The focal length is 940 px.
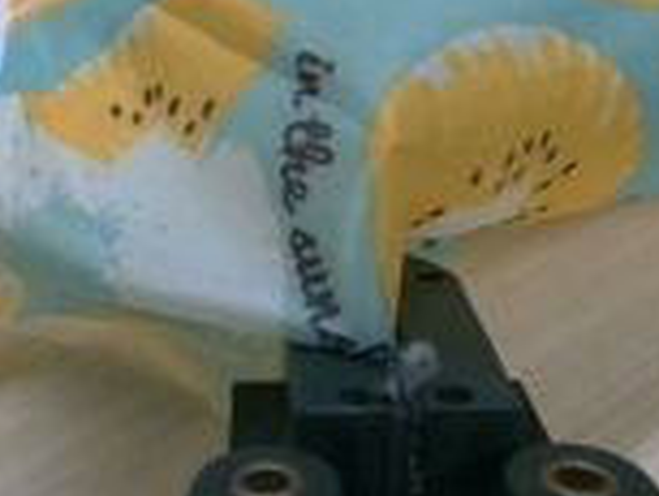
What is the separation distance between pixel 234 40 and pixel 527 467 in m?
0.052

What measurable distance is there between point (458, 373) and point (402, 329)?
0.42 inches

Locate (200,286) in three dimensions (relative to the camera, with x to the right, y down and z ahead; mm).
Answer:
(-13, 4, 94)

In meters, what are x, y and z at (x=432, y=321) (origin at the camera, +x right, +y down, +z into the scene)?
(0.011, 0.008, 0.100)

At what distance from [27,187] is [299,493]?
0.154 ft

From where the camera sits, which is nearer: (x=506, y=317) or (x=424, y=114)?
(x=424, y=114)

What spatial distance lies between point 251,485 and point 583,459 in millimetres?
27

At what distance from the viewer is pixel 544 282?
18.1 centimetres

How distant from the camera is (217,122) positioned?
0.096 metres

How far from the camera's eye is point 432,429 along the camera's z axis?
0.264 feet

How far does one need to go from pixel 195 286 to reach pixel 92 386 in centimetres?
8.1

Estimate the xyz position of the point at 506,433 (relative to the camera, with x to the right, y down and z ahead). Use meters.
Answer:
(0.015, 0.016, 0.081)

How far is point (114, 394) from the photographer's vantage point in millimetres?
166

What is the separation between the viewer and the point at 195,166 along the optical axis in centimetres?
9.7

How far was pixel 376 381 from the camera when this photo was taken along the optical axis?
0.287 feet

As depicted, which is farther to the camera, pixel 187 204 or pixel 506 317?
pixel 506 317

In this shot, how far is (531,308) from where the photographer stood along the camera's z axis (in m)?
0.178

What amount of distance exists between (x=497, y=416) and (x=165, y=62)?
0.051 meters

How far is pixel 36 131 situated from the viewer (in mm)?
100

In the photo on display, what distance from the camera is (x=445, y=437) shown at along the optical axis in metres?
0.081
